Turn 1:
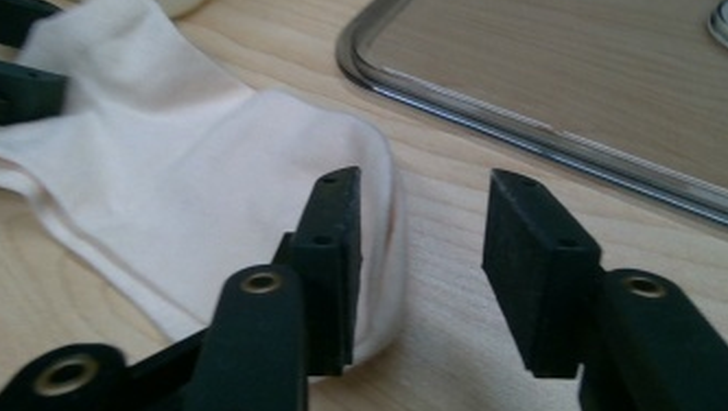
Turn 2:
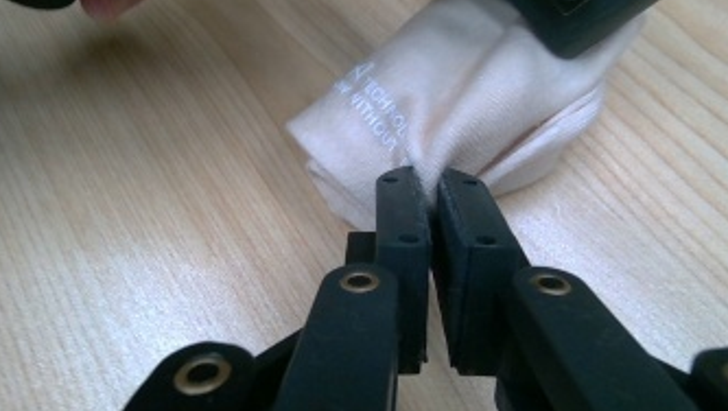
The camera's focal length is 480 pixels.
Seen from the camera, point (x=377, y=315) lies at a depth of 61 millimeters.
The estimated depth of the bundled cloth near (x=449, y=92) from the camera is 91 millimeters.
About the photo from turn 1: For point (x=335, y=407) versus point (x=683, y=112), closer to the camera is point (x=335, y=407).
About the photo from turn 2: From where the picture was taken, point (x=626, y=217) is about 118 millimeters away.
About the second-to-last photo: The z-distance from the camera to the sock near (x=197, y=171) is 168 millimeters.
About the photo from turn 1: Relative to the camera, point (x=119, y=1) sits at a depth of 178 millimeters.
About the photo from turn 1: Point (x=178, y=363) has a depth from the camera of 67 millimeters.
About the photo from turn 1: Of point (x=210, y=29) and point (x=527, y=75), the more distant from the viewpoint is point (x=210, y=29).
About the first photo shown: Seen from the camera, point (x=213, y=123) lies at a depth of 181 millimeters.
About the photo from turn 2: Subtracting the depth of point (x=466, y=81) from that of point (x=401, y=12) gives 64 millimeters.
